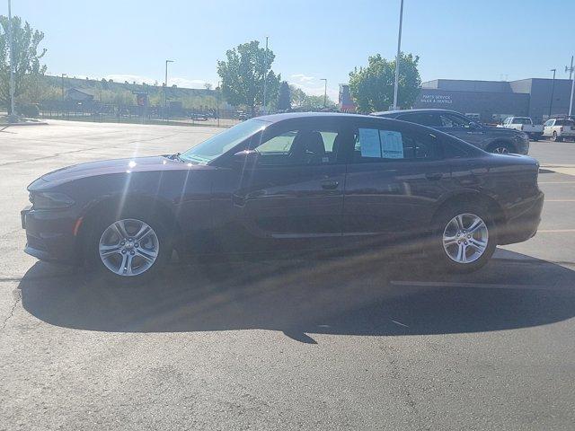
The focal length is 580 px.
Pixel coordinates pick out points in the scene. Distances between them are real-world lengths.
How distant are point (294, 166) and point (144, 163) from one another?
58.3 inches

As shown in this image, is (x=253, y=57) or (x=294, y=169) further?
(x=253, y=57)

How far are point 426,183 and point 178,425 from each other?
383 cm

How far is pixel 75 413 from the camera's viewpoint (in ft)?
10.5

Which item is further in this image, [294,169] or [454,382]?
[294,169]

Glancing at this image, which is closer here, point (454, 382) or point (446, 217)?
point (454, 382)

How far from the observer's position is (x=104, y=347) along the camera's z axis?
4055 millimetres

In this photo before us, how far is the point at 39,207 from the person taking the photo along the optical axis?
5203mm

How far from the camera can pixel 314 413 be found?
3.28m

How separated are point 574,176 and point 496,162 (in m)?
11.0

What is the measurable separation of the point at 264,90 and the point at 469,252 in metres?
60.2

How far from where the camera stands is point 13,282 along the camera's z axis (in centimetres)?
538

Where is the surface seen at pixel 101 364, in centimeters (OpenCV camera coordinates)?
(-123, 98, 380)

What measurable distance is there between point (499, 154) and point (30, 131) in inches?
1204

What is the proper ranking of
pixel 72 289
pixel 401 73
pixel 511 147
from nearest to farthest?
1. pixel 72 289
2. pixel 511 147
3. pixel 401 73

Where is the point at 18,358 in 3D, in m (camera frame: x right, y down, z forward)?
(-1.79, 0.95, 3.83)

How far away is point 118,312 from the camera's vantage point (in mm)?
4738

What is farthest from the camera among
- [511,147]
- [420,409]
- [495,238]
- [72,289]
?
[511,147]

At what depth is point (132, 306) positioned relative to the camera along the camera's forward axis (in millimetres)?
4898

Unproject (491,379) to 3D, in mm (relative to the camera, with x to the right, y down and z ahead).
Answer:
(1354, 1086, 3812)

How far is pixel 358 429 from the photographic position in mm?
3137

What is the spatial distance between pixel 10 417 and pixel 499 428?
8.81 feet

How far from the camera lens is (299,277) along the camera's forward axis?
5.96 meters
